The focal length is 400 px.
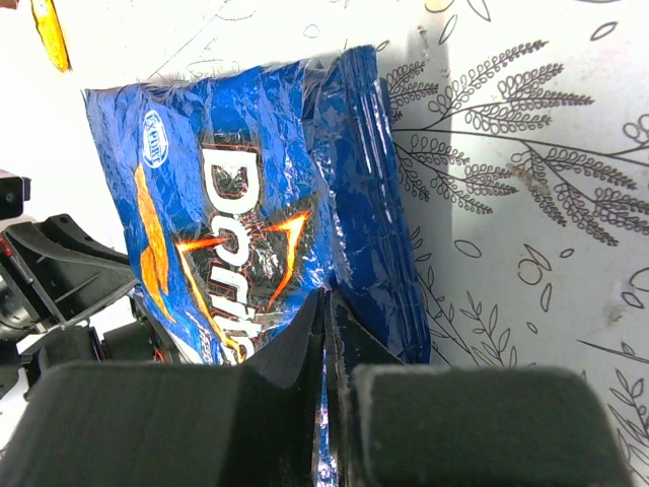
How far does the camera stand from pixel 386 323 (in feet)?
0.378

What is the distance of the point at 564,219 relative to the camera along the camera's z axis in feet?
0.269

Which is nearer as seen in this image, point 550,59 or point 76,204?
point 550,59

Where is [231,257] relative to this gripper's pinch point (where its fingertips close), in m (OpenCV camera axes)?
(-0.043, -0.015, 0.030)

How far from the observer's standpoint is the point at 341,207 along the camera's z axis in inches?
4.26

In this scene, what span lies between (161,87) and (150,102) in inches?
0.40

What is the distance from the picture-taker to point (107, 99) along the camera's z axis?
0.253m

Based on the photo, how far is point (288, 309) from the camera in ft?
0.517

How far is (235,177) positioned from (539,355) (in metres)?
0.123

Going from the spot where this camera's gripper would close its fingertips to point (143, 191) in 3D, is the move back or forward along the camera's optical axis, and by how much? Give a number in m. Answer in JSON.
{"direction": "forward", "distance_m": 0.087}

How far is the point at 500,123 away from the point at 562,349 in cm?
5.3

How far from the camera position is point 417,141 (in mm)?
107

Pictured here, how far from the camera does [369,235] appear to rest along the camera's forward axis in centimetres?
11.1

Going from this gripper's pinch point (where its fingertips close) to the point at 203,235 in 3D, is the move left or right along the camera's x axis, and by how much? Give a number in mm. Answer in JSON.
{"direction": "left", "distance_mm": 60}

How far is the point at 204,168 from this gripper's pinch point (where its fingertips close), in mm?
81

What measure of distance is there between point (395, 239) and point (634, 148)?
0.058m

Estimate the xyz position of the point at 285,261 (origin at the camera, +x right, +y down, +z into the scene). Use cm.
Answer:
(-1.6, 0.5, 15.0)

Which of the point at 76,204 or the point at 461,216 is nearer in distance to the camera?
the point at 461,216

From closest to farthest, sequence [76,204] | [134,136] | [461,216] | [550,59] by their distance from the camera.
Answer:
[550,59]
[461,216]
[134,136]
[76,204]

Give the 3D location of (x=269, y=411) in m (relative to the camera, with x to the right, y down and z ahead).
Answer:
(-0.006, 0.017, 0.041)

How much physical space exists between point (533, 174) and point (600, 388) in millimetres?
49

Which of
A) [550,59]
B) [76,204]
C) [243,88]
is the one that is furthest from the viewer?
[76,204]

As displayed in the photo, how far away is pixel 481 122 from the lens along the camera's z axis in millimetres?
91

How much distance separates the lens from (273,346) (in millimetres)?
90

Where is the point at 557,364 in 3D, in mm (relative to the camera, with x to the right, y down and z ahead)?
(54, 27, 92)

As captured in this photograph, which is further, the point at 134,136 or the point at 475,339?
the point at 134,136

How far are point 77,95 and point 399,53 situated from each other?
684 mm
